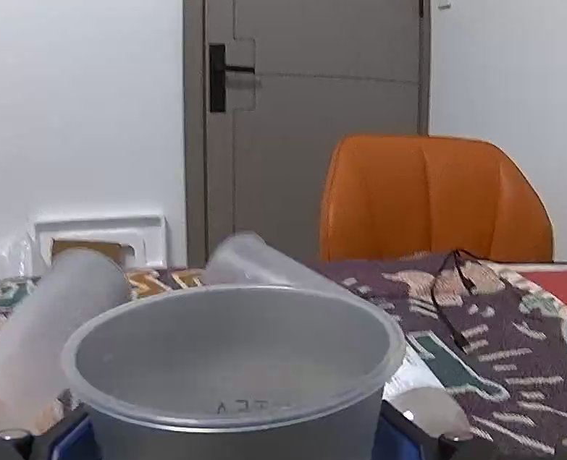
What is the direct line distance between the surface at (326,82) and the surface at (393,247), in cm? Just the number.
102.8
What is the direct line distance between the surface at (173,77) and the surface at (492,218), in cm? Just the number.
115.5
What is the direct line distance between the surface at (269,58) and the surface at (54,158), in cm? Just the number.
79.1
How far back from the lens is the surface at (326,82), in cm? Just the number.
180.6
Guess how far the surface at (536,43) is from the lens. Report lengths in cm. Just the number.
125.9
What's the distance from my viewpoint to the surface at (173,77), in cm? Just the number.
170.5
